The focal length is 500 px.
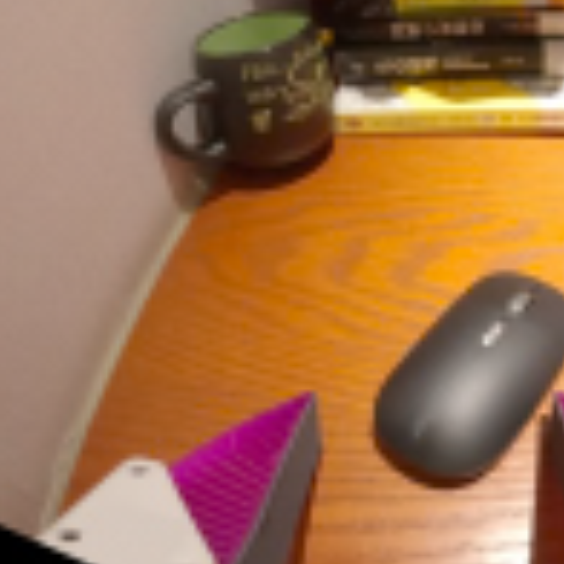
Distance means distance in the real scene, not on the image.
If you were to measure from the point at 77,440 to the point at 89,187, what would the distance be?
133mm

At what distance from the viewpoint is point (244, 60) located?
278 mm

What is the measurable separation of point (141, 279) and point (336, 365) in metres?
0.138

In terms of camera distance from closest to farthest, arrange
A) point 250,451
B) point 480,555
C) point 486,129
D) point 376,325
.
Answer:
1. point 250,451
2. point 480,555
3. point 376,325
4. point 486,129

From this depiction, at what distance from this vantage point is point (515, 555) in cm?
15.5

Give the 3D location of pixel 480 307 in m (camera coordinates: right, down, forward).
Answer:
(0.082, 0.012, 0.201)

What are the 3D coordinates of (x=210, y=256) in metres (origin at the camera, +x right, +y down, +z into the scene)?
(-0.046, -0.015, 0.315)

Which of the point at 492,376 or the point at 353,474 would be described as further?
the point at 353,474

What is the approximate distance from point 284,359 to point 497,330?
0.345ft

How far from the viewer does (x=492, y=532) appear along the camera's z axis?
0.165 meters

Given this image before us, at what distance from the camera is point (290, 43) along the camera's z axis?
0.917 feet

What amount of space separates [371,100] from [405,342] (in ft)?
0.665

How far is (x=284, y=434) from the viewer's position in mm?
140

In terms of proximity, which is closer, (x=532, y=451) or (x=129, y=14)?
(x=532, y=451)

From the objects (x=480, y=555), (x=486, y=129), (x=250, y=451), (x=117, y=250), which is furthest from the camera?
(x=486, y=129)

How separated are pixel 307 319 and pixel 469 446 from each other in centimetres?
11.5

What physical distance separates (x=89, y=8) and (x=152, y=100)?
0.261 feet

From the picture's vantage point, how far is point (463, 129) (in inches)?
13.04

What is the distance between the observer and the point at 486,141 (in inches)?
12.78

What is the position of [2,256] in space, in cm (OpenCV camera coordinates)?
(-13.0, -0.6, 20.2)

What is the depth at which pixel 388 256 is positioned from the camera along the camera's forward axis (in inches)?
10.88

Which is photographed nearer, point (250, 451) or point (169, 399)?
point (250, 451)

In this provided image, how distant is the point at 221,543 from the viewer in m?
0.090
